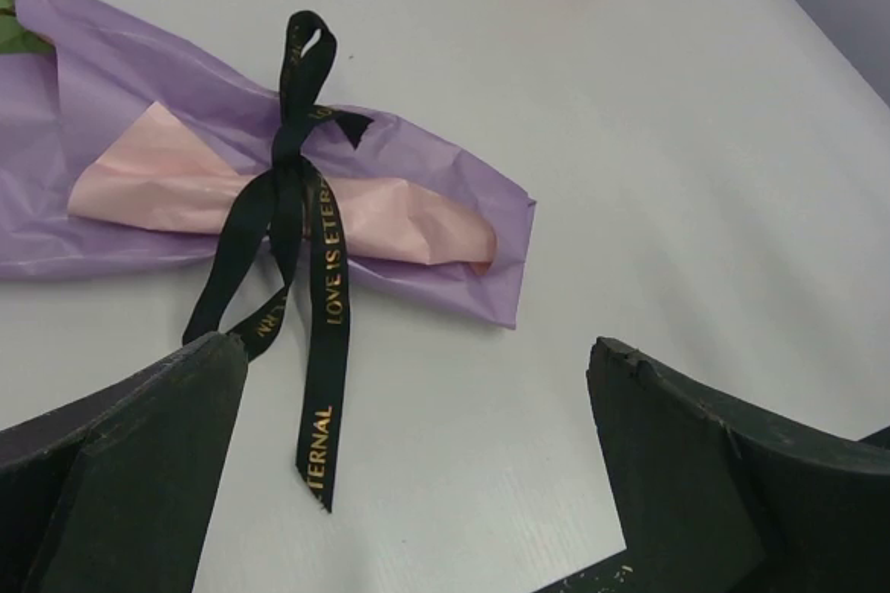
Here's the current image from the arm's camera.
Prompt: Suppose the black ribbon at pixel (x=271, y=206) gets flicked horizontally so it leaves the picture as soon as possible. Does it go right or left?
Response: left

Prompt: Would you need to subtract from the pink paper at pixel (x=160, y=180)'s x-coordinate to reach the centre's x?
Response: no

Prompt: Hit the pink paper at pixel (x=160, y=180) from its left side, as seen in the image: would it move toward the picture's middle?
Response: yes

